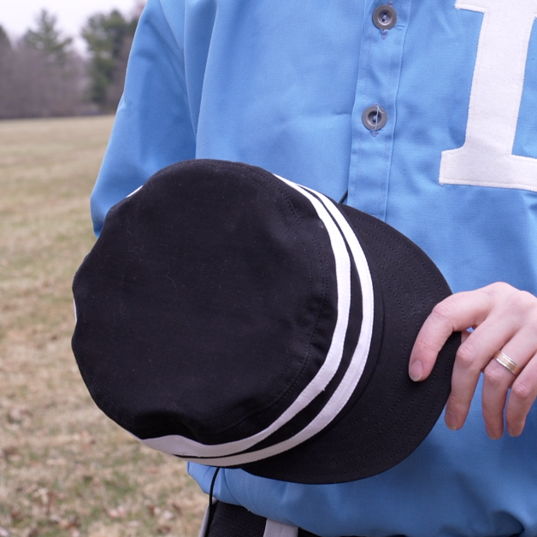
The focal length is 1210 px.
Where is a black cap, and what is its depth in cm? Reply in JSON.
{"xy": [259, 327], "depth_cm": 76.4}
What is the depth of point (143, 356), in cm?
77.2
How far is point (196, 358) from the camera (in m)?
0.764
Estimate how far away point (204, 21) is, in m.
0.966
